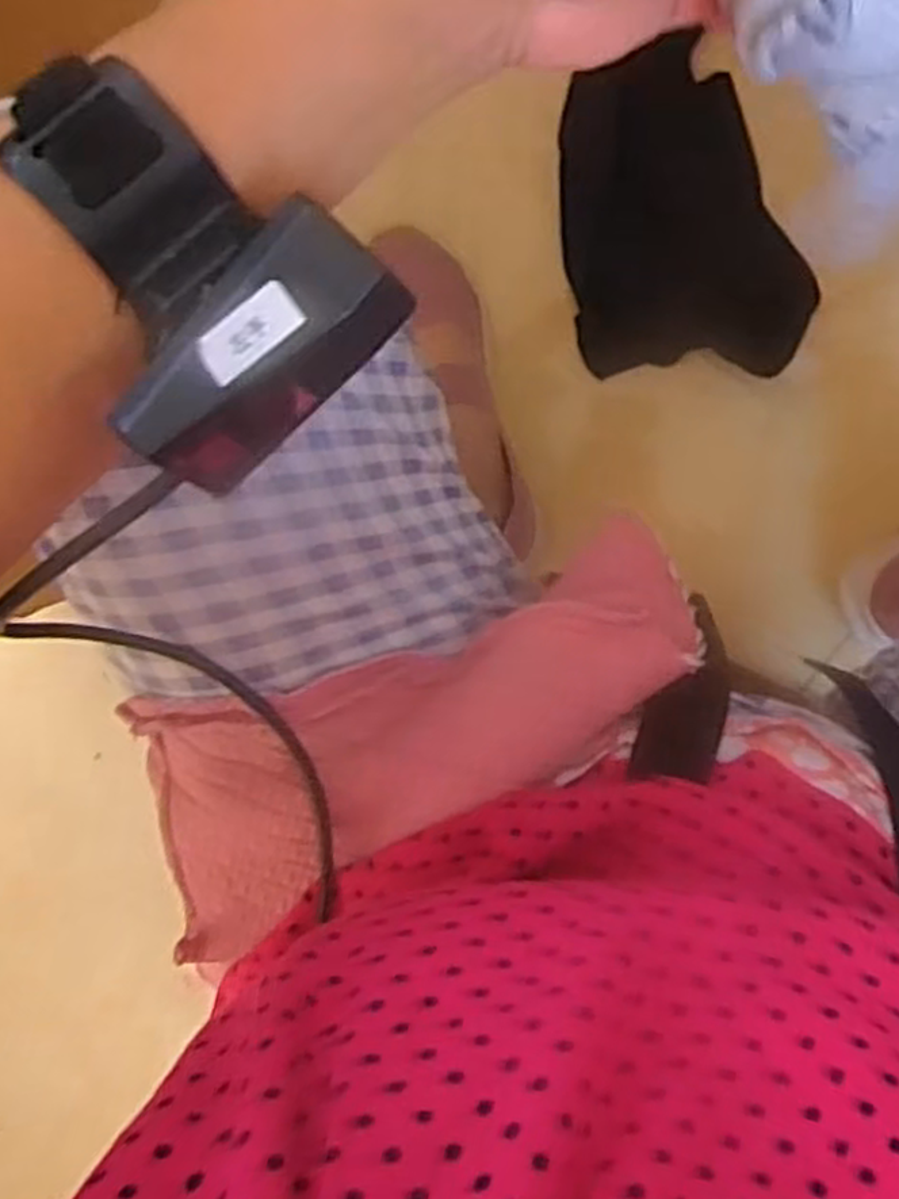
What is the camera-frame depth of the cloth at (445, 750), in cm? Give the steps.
Edges: (161, 841), (700, 645)
Actual size parallel to the image plane ~ 21.8 cm
Apparent size = sqrt((700 - 161)**2 + (841 - 645)**2) = 574 px
Focal length ~ 1020 px
Depth = focal length * actual size / apparent size = 1020 * 21.8 / 574 = 38.7 cm
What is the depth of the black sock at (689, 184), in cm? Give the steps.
Edges: (684, 29), (684, 358)
Actual size parallel to the image plane ~ 22.1 cm
Apparent size = 358 - 29 = 329 px
Depth = focal length * actual size / apparent size = 1020 * 22.1 / 329 = 68.5 cm
